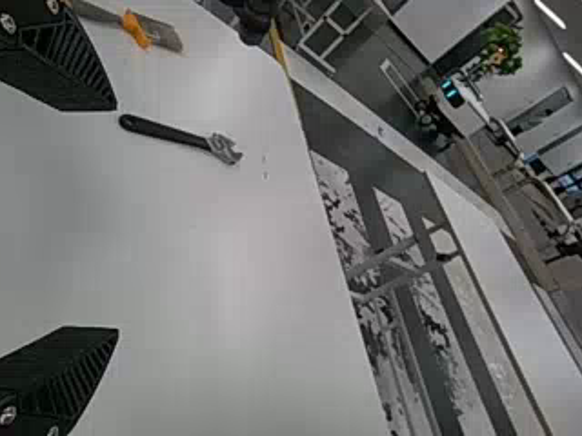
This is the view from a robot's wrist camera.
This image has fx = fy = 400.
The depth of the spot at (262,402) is 40 cm.
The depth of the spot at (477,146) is 724 cm.
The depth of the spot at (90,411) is 28 cm.
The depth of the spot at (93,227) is 36 cm.
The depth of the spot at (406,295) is 252 cm.
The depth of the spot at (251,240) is 52 cm.
